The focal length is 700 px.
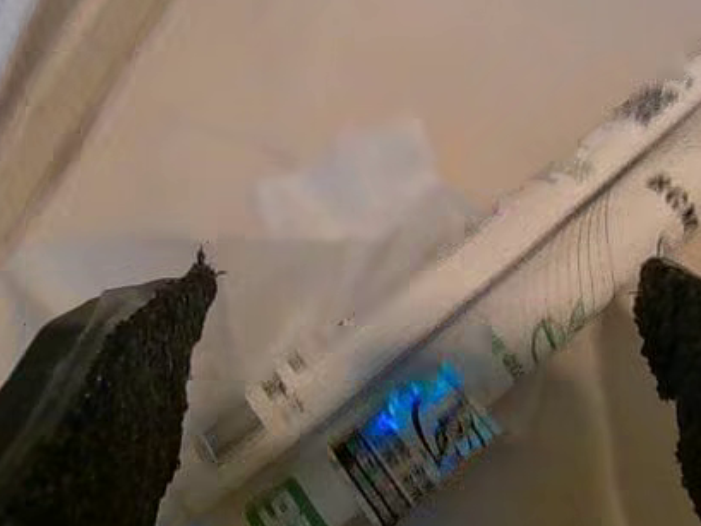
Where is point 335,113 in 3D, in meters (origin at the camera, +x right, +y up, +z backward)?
(-0.003, 0.033, -0.154)

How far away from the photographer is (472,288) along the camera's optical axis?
0.359ft

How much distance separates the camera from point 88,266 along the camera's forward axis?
14.6cm

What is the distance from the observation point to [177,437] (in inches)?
3.83

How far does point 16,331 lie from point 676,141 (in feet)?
0.43

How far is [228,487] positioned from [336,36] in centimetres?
10.9

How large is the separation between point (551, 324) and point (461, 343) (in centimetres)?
1.4

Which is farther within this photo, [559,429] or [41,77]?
[41,77]

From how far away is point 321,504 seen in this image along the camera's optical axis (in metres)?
0.10

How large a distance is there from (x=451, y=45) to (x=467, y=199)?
45 millimetres

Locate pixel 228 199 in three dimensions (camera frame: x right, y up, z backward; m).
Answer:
(-0.026, 0.013, -0.147)

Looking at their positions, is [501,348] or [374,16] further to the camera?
[374,16]

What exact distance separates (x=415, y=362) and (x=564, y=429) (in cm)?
3.0

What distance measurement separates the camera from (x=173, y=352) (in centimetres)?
9.6

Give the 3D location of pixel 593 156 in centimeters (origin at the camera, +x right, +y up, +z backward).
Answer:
(4.3, 1.9, -12.0)

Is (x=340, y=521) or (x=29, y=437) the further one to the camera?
(x=340, y=521)

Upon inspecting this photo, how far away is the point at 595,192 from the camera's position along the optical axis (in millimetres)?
117

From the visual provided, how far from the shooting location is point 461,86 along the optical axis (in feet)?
0.50

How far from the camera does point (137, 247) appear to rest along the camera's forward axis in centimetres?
14.6

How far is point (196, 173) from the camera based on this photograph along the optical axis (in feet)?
0.50

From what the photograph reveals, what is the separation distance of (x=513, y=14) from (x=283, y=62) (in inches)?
2.19

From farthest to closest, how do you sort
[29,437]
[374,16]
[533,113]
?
1. [374,16]
2. [533,113]
3. [29,437]

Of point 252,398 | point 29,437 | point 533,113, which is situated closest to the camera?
point 29,437
